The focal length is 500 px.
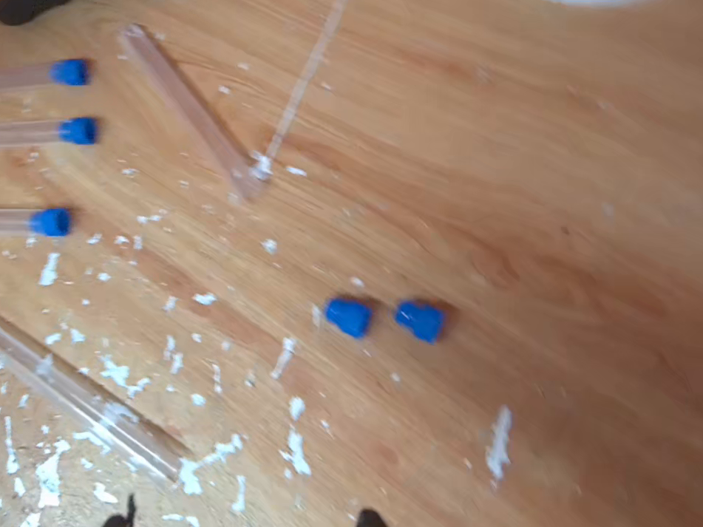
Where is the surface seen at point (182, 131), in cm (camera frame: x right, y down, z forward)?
(-10.5, -7.7, 29.0)

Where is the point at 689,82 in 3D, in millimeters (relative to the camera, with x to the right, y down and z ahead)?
(160, -84, 286)

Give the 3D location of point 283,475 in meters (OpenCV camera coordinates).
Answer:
(-0.035, 0.095, 0.238)

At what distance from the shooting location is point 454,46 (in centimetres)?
29.7

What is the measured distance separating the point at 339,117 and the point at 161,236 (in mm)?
121

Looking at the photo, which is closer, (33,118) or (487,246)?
(487,246)

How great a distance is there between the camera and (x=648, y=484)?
0.777 feet

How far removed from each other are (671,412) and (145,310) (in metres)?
0.248

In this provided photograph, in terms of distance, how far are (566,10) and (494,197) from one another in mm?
110

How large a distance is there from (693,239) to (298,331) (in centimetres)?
18.4

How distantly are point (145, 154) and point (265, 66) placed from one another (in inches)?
3.54

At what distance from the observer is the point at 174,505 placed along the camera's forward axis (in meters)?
0.234

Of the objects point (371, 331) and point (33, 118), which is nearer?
point (371, 331)

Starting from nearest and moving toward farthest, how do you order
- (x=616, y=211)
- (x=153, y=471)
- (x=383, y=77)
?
(x=153, y=471) → (x=616, y=211) → (x=383, y=77)

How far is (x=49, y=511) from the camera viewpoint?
0.233 metres

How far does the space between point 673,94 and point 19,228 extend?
0.366 m

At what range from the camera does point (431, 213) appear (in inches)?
10.68

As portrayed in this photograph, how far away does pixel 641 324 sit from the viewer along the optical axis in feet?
0.834

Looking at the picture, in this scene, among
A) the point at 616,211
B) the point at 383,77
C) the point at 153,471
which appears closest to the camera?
the point at 153,471

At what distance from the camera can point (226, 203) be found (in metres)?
0.276

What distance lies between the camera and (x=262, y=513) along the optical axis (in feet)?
0.767

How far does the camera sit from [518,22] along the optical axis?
300 millimetres

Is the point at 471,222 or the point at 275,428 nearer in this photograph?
the point at 275,428
